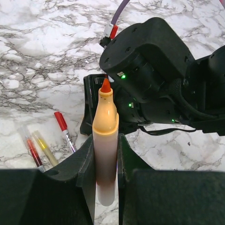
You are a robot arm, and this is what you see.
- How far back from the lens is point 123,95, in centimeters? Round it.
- 26 centimeters.
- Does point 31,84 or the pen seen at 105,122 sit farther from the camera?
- Point 31,84.
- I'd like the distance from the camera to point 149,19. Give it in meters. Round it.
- 0.16 meters.
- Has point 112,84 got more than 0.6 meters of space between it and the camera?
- No.
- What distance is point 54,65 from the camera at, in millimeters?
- 424 millimeters.
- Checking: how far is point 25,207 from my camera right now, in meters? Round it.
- 0.03 meters.
